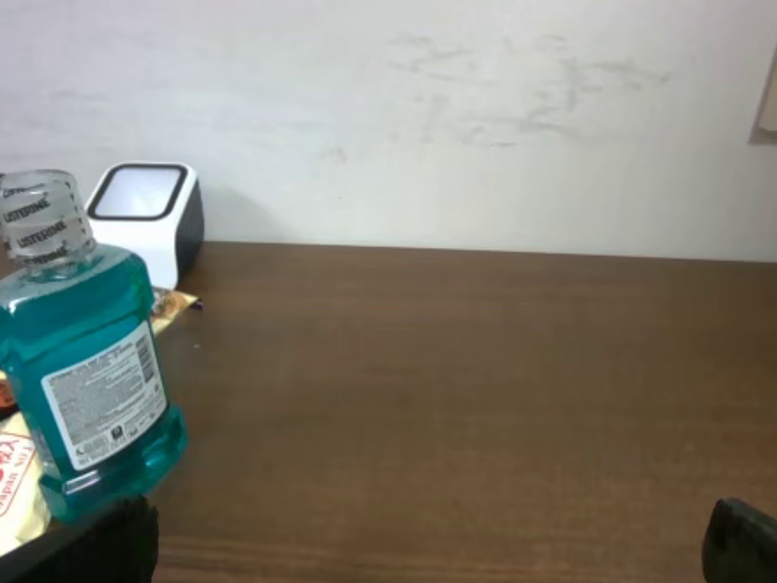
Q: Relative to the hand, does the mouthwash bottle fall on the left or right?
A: left
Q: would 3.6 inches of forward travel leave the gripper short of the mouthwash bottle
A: yes
